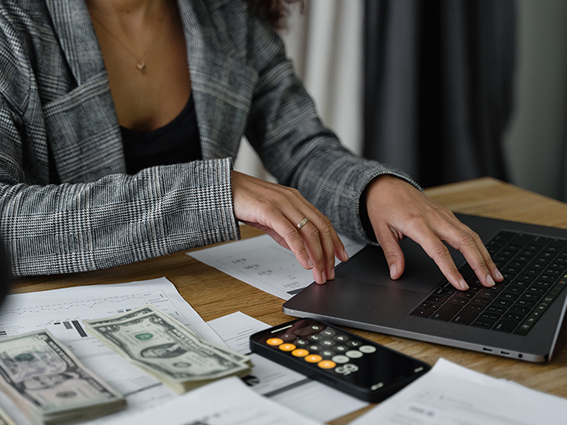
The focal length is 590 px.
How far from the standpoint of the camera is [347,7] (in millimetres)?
1973

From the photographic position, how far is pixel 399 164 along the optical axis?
2.02 metres

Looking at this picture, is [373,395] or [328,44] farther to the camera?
[328,44]

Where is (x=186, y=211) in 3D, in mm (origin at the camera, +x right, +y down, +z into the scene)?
(-125, -1, 764)

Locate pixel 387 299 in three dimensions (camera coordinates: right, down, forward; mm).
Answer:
(117, 98, 662)

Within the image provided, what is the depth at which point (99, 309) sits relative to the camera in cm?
67

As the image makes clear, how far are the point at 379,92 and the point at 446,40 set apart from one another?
0.28 m

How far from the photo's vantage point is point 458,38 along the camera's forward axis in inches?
77.1

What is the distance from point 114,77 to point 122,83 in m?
0.02

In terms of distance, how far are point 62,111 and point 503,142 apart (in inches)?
72.5

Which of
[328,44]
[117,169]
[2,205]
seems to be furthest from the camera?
[328,44]

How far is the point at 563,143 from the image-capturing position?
2.47 m

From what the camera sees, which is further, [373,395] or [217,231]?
[217,231]

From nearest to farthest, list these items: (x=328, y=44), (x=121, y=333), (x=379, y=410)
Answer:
(x=379, y=410), (x=121, y=333), (x=328, y=44)

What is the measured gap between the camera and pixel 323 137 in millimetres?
1113

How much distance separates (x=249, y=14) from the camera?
117 centimetres

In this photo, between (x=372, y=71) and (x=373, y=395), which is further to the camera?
(x=372, y=71)

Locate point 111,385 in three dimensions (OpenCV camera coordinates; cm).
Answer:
(-15, 15, 50)

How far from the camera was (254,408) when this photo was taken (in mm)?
456

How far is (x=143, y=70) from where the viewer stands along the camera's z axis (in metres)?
1.10

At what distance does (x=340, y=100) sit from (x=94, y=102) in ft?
4.08

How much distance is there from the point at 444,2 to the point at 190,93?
47.3 inches

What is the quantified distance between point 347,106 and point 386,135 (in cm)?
17
